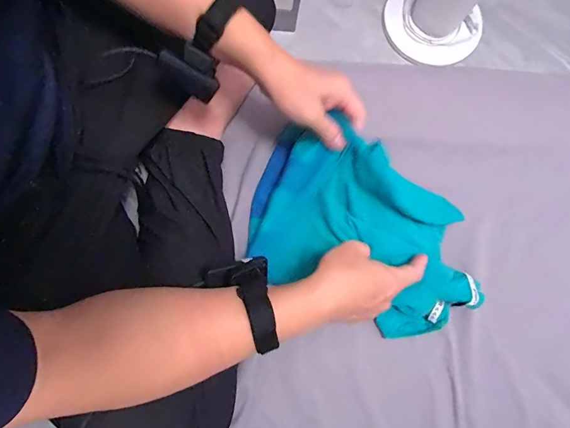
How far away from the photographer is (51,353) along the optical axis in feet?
0.815

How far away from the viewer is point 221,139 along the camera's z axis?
1.651 ft

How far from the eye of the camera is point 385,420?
0.442 meters

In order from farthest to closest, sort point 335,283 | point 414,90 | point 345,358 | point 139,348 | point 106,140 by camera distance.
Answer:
point 414,90
point 345,358
point 106,140
point 335,283
point 139,348

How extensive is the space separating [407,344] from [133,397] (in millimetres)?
330

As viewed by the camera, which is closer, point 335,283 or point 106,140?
point 335,283

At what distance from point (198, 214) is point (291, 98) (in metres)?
0.178

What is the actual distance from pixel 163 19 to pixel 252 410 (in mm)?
439

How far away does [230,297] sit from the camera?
1.048 feet

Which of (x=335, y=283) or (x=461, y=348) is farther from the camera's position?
(x=461, y=348)

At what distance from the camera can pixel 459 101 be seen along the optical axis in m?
0.548

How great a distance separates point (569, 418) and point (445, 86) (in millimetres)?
455

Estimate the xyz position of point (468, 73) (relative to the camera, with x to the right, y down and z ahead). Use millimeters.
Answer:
(273, -210, 559)

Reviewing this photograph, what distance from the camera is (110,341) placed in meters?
0.264

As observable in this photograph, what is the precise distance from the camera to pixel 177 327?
0.288 m

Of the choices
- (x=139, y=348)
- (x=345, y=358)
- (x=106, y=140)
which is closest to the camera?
(x=139, y=348)

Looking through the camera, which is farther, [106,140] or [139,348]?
[106,140]

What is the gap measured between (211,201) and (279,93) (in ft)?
0.529

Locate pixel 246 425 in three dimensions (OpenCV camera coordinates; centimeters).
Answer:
(-4.7, 24.8, 42.4)

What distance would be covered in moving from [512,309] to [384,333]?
0.579ft

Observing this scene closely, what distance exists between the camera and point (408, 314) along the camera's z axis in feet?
1.454

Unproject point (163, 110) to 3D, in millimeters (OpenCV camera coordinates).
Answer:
(-155, -132, 450)

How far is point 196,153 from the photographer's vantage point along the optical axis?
46.7cm
